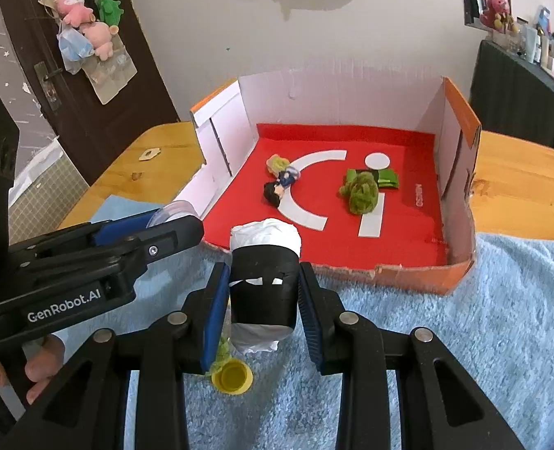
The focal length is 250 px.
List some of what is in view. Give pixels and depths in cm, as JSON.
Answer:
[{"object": "red-floored cardboard box", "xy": [386, 268], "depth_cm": 14.7}, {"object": "black-wrapped white roll", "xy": [265, 284], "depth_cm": 10.1}]

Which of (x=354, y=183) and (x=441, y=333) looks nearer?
(x=441, y=333)

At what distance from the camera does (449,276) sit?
0.145 metres

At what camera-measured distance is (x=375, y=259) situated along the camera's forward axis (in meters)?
0.207

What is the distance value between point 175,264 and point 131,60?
144.8 centimetres

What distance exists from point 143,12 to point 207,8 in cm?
45.8

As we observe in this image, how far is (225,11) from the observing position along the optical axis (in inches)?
35.92

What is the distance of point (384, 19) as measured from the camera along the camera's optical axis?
766 mm

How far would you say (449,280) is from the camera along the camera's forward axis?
0.150 metres

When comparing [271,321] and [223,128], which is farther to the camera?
[223,128]

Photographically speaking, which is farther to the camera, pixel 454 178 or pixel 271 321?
pixel 454 178

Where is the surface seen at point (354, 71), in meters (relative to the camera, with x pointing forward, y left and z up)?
(0.248, -0.095, 0.178)

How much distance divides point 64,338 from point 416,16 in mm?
1463

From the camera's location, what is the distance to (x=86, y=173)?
97.5 cm

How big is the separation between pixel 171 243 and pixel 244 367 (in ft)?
0.368

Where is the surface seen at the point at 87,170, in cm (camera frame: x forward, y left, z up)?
(97.7, 93.7, 25.5)

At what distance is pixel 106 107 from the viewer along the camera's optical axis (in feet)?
3.290

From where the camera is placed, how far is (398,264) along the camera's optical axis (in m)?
0.195
